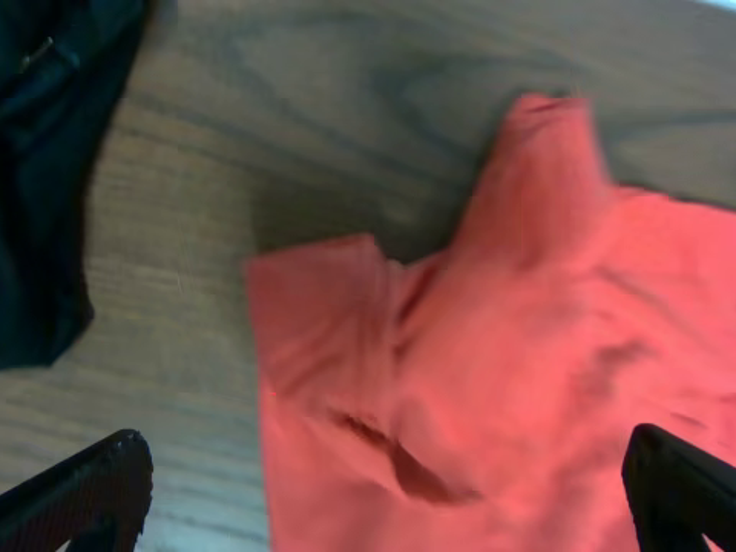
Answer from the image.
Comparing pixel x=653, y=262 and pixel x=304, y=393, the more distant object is pixel x=653, y=262.
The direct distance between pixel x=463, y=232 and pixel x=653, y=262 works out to 4.2 in.
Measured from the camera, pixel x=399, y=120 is 9.5 in away.
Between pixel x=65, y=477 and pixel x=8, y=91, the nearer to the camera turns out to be pixel x=65, y=477.
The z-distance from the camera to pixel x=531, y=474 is 8.8 in.
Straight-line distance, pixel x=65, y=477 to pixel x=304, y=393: 4.1 in.
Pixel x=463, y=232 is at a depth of 8.6 in.
